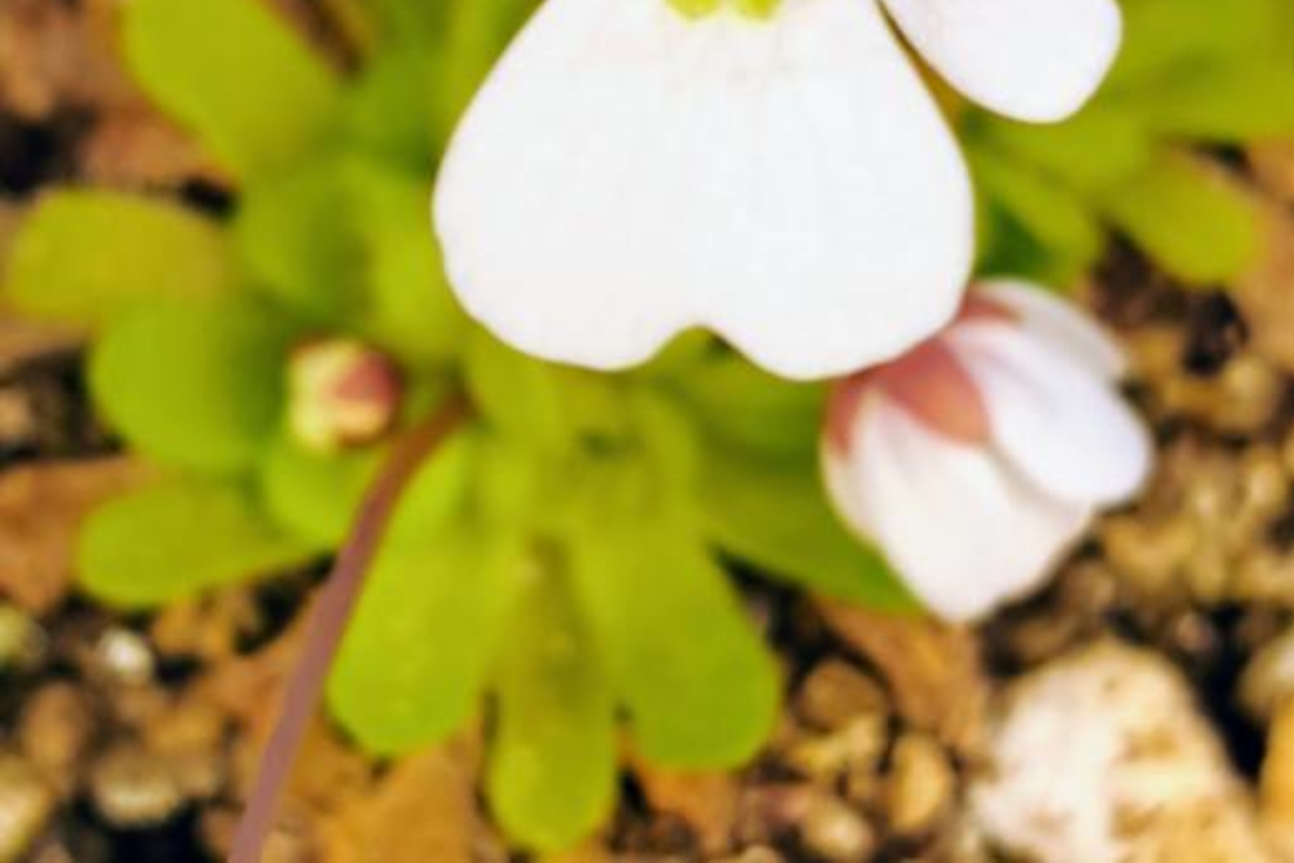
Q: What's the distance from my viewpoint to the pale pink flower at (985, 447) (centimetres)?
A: 9.3 centimetres.
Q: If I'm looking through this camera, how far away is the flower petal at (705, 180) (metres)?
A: 0.087 metres.
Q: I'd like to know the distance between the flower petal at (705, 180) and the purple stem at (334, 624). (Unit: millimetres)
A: 15 millimetres.
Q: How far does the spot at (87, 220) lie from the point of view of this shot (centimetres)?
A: 10.6 centimetres.
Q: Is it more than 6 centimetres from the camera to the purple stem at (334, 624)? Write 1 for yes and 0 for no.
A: 1
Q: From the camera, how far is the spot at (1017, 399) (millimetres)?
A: 93 millimetres.
